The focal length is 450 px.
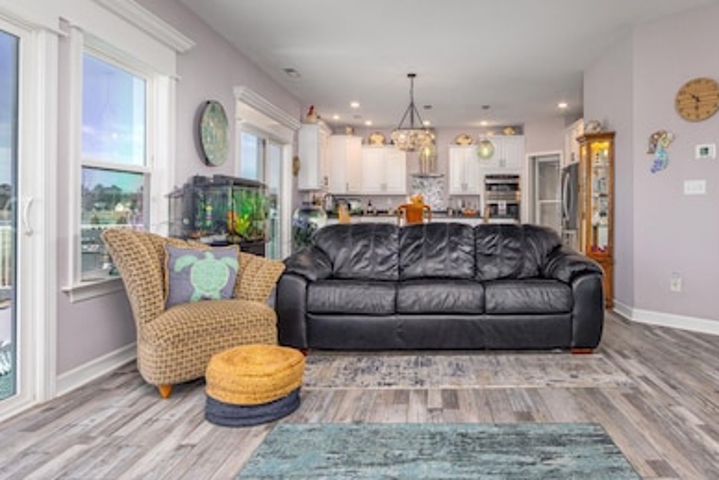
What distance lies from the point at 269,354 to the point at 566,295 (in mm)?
1986

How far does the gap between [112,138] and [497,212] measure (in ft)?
20.5

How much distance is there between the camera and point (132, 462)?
6.75ft

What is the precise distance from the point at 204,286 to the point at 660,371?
111 inches

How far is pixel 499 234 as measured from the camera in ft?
12.1

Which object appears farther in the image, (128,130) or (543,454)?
(128,130)

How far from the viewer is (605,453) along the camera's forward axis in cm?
177

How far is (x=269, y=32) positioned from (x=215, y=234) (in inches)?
77.1

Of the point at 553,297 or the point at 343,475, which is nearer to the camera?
the point at 343,475

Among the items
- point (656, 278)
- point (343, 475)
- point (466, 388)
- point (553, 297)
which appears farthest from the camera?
point (656, 278)

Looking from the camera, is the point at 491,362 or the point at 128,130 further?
the point at 128,130

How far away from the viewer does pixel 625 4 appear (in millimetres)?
3209

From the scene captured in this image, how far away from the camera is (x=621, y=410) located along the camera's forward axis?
84.2 inches

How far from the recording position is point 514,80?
5439mm

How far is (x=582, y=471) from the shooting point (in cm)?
166

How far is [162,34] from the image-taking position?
137 inches

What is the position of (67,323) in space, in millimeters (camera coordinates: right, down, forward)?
(-1552, 436, 2869)

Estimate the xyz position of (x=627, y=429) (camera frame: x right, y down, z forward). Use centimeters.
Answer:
(123, 86, 196)

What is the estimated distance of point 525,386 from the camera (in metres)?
2.53

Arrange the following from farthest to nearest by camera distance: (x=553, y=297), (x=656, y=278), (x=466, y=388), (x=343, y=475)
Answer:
(x=656, y=278), (x=553, y=297), (x=466, y=388), (x=343, y=475)

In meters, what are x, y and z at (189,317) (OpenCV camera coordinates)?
(-0.85, 0.39, 2.62)

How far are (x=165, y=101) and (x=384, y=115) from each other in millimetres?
4703

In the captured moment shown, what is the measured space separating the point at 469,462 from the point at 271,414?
37.9 inches
